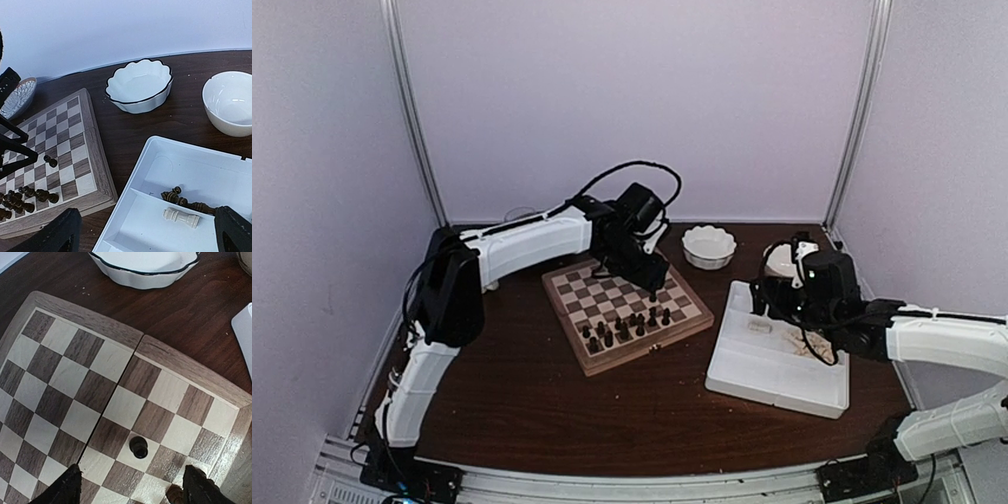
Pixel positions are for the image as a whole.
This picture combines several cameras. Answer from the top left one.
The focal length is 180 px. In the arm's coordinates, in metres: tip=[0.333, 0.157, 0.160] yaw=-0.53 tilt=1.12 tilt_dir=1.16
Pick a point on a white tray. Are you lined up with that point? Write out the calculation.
White tray: at (148, 152)
Going straight down, the gripper lands at: (175, 235)
Error right in the picture ≈ -0.027 m
Error up in the picture ≈ 0.115 m
Picture right, in the arm's axes = (cos(yaw), sin(yaw)) = (cos(-0.53), sin(-0.53)) = (0.863, -0.506)
Picture up, in the arm's axes = (-sin(yaw), cos(yaw)) = (0.506, 0.863)
Move = error right × picture right + error up × picture up = -0.027 × (0.863, -0.506) + 0.115 × (0.506, 0.863) = (0.035, 0.113) m
New position = tip + move = (0.333, 0.157) + (0.035, 0.113) = (0.368, 0.270) m
Length of the move = √(0.035² + 0.113²) = 0.118 m
Lined up (within 0.02 m)? 0.118 ≥ 0.02, so no
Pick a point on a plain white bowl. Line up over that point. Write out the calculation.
Plain white bowl: at (238, 102)
Going straight down, the gripper lands at: (175, 235)
Error right in the picture ≈ 0.135 m
Error up in the picture ≈ 0.194 m
Picture right, in the arm's axes = (cos(yaw), sin(yaw)) = (cos(-0.53), sin(-0.53)) = (0.863, -0.506)
Picture up, in the arm's axes = (-sin(yaw), cos(yaw)) = (0.506, 0.863)
Move = error right × picture right + error up × picture up = 0.135 × (0.863, -0.506) + 0.194 × (0.506, 0.863) = (0.215, 0.099) m
New position = tip + move = (0.333, 0.157) + (0.215, 0.099) = (0.548, 0.256) m
Length of the move = √(0.215² + 0.099²) = 0.237 m
Already lined up (within 0.02 m)? 0.237 ≥ 0.02, so no
